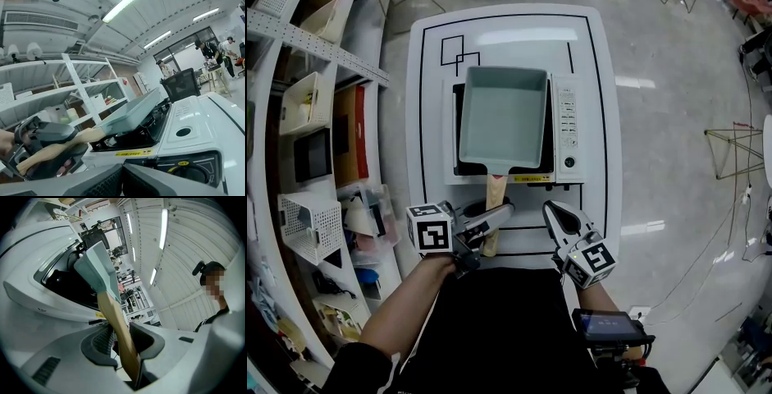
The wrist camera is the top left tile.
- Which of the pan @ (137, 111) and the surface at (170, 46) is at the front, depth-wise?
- The pan @ (137, 111).
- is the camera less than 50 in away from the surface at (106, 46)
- No.
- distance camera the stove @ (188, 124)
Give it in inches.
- Roughly 5.6 in.
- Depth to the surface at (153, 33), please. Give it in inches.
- Roughly 127.4 in.
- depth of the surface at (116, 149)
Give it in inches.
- Roughly 7.5 in.
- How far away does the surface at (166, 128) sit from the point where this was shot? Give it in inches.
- Roughly 6.7 in.
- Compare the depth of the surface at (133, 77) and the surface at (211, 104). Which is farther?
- The surface at (133, 77).
